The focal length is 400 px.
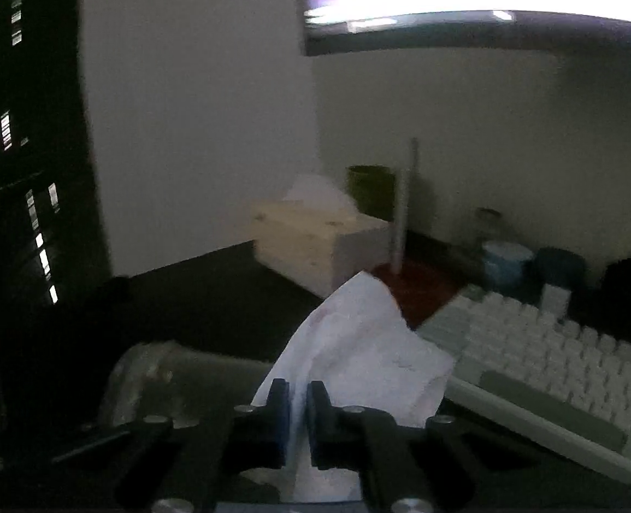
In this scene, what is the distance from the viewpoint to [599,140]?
38.3cm

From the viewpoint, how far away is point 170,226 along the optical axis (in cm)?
101.1

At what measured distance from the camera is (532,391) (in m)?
0.239

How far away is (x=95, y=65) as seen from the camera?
2.864 ft

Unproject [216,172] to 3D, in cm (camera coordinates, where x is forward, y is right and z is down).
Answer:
(87.1, -21.5, -18.6)

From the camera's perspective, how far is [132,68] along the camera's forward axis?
0.886m

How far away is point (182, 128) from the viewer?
88.6 centimetres

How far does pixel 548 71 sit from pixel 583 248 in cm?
22.0

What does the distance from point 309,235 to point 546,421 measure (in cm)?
26.5

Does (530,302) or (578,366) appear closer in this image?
(578,366)

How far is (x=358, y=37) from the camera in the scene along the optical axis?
0.296 meters

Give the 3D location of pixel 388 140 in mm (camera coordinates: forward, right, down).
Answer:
(612, 114, -180)

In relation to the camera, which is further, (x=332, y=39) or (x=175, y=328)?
(x=175, y=328)

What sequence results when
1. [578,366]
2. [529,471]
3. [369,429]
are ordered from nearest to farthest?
[529,471] → [369,429] → [578,366]

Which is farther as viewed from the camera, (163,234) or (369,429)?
(163,234)

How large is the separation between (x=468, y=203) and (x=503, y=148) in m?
0.096

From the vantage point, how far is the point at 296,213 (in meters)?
0.436

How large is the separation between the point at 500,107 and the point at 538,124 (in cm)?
5.5

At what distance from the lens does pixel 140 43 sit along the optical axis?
0.851 meters

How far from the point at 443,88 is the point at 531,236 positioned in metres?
0.231

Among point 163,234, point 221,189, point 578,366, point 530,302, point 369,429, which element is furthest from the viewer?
point 163,234

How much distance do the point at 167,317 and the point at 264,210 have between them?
6.54 inches

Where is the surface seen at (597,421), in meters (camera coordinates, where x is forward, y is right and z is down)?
(0.204, 0.185, 0.101)
